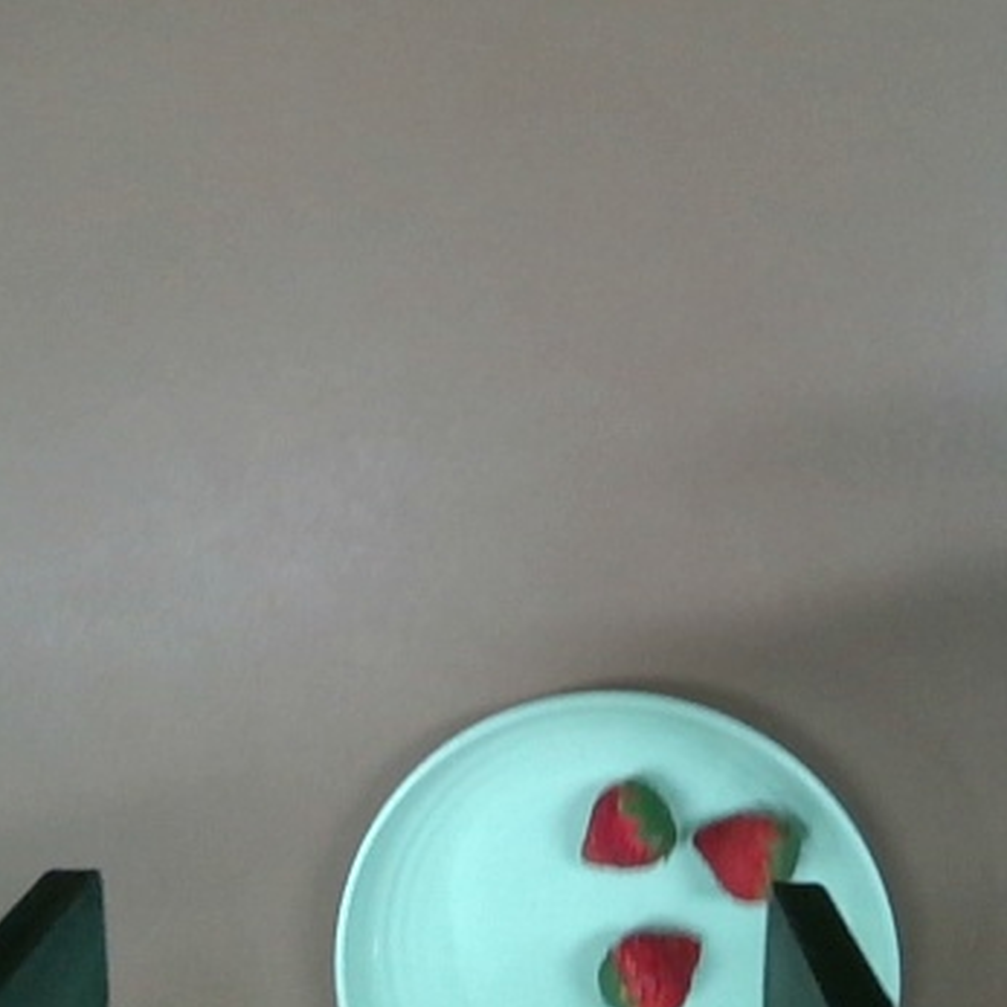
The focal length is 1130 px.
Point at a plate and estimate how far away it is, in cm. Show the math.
Location: (474, 956)
Edges: (335, 947), (898, 947)
Apparent size = 898 - 335 = 563 px
Real size ~ 19.9 cm
Depth = focal length * real size / apparent size = 1130 * 19.9 / 563 = 39.9 cm
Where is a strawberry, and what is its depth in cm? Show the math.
Location: (631, 822)
Edges: (587, 824), (674, 824)
Apparent size = 674 - 587 = 87 px
Real size ~ 3.0 cm
Depth = focal length * real size / apparent size = 1130 * 3.0 / 87 = 39.0 cm
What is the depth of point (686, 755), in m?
0.412
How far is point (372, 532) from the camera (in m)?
0.427
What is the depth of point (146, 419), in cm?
43.4
